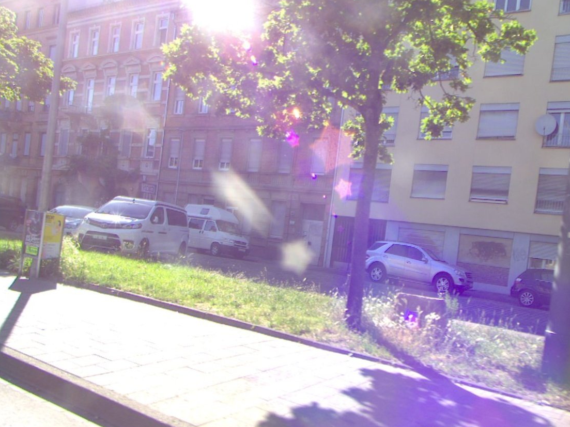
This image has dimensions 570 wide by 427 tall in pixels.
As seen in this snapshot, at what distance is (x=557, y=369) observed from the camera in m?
5.28

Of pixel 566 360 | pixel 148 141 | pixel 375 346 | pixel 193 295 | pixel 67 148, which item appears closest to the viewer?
pixel 566 360

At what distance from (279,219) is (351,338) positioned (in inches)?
904

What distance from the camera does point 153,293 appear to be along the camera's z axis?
9041 millimetres

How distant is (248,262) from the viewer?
24.2m

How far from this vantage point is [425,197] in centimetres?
2399

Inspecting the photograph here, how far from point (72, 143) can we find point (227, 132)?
16.3 m

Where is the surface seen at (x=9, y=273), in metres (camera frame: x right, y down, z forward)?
(-5.39, 1.20, 10.89)

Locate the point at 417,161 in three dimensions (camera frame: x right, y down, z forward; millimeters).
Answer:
(6433, -2418, 24400)

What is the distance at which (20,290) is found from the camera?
901cm

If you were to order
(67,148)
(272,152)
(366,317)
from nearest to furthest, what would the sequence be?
(366,317) → (272,152) → (67,148)

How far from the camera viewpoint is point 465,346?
621 centimetres

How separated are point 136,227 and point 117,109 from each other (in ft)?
76.2

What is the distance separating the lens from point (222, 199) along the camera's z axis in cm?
3218

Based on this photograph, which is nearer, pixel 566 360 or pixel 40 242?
pixel 566 360

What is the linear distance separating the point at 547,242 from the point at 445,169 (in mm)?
5711

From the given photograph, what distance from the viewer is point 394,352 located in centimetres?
615

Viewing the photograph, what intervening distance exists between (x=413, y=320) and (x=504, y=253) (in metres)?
16.4

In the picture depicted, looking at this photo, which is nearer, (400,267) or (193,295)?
(193,295)

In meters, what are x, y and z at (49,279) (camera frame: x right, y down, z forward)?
(-4.51, 1.25, 10.53)

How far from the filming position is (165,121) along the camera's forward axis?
36143 mm

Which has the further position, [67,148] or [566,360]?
[67,148]

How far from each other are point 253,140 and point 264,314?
78.5 ft
